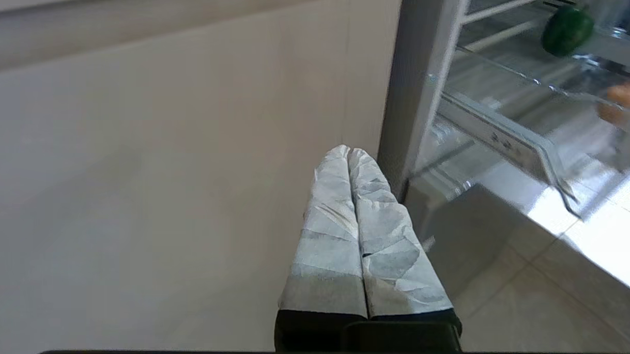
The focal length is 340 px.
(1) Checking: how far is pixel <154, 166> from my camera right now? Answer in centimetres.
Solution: 25 centimetres
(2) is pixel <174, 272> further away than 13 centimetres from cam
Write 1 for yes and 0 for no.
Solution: 1
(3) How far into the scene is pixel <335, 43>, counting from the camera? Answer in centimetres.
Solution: 28 centimetres
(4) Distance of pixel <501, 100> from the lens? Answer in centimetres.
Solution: 55 centimetres
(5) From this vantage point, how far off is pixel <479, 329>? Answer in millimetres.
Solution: 998 millimetres
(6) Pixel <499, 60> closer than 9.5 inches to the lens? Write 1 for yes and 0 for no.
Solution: 0
